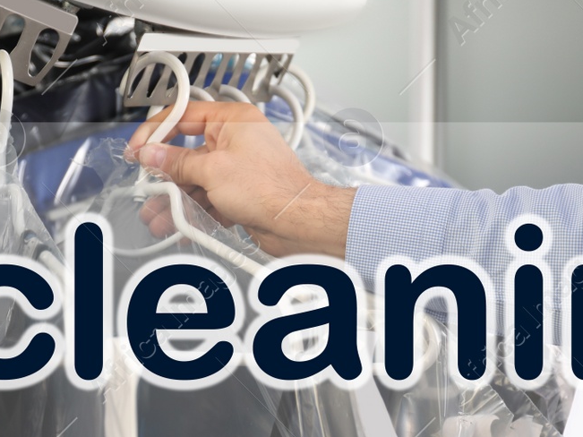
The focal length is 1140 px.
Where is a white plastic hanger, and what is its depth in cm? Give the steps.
Pixel: (172, 186)
Edge pixels: (152, 52), (195, 244)
Apparent size = sqrt((195 - 152)^2 + (244 - 52)^2) = 197 px
True size ≈ 15.6 cm
Depth = focal length * true size / apparent size = 1140 * 15.6 / 197 = 90.3 cm
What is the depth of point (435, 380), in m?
0.907
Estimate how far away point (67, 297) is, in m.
0.847
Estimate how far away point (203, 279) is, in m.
0.898
